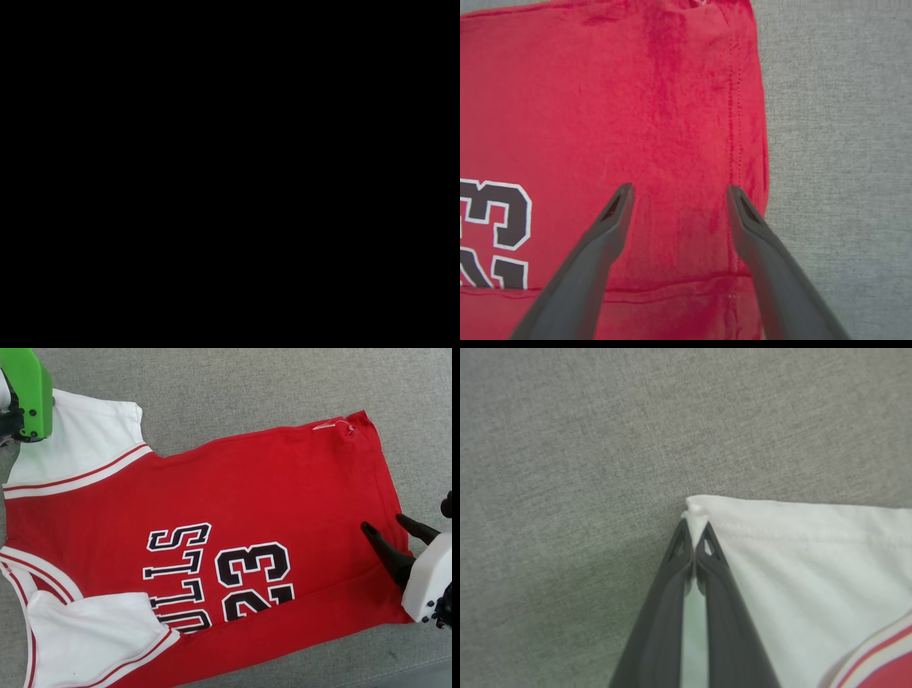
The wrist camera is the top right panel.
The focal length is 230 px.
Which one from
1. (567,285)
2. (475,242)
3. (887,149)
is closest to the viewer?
(567,285)

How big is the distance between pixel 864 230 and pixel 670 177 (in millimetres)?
108

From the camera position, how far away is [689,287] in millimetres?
127

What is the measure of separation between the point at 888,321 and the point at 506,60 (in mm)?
287

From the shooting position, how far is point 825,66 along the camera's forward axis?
0.137 m

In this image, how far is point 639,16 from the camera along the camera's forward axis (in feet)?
0.478

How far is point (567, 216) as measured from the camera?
14.3 centimetres

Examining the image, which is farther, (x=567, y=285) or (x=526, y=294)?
(x=526, y=294)

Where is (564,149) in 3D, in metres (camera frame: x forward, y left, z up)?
(0.145, 0.079, 0.013)

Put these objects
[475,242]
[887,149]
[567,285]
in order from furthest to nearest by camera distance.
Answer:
[475,242] → [887,149] → [567,285]

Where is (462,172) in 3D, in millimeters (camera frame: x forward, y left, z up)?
(152, 162, -2)

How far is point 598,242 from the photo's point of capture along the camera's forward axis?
0.234ft

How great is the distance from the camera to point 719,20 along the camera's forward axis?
139mm

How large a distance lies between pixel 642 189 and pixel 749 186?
61 millimetres

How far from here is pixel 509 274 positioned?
0.144m

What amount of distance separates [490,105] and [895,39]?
264mm

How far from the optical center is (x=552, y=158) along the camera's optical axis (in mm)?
145

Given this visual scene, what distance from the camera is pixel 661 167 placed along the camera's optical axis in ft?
0.449

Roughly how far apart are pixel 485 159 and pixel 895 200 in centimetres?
25.4

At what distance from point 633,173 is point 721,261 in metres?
0.070

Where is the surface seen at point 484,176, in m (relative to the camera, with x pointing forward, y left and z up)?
(0.150, 0.141, -0.004)

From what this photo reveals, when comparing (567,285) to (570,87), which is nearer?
(567,285)
